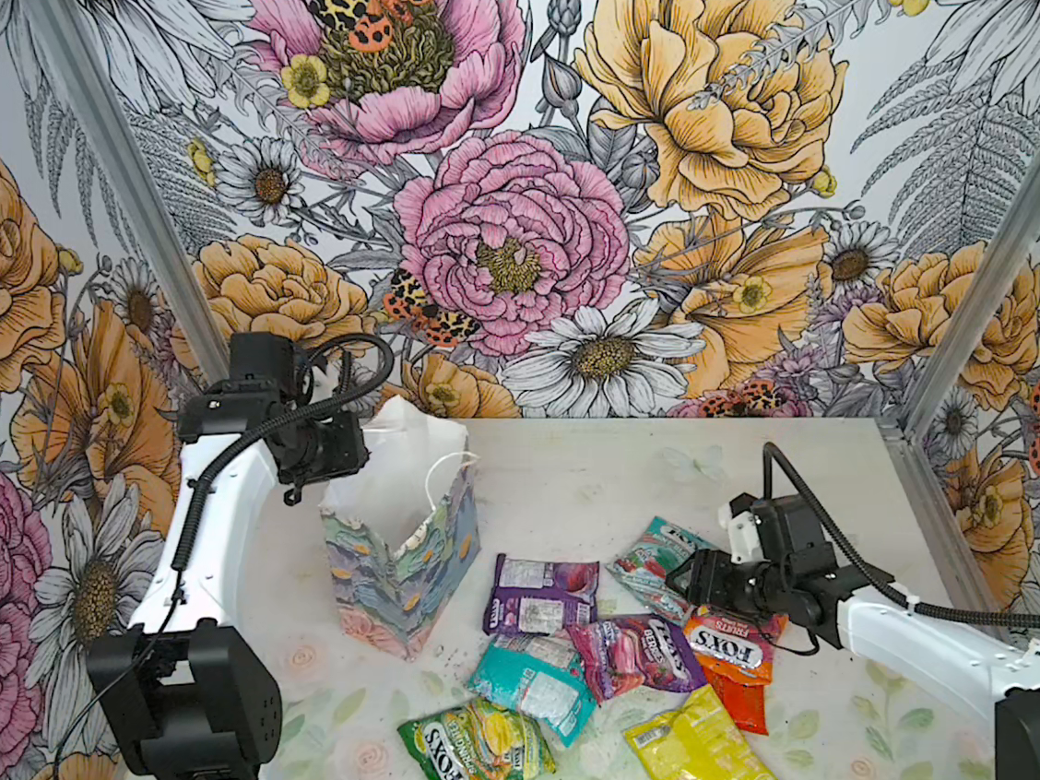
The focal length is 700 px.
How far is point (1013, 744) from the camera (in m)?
0.46
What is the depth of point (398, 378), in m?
1.20
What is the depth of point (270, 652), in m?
0.97
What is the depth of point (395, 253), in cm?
102.7
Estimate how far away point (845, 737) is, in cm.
89.0
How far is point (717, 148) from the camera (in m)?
0.92
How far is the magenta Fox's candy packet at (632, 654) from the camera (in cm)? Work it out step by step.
Edges: (572, 661), (693, 648)
Real size ≈ 16.4 cm
Size in the image = √((693 − 572)² + (661 − 648)²) = 122 px
Distance from the camera = focal length × real size ÷ size in the image = 700 × 16.4 ÷ 122 = 94.1 cm
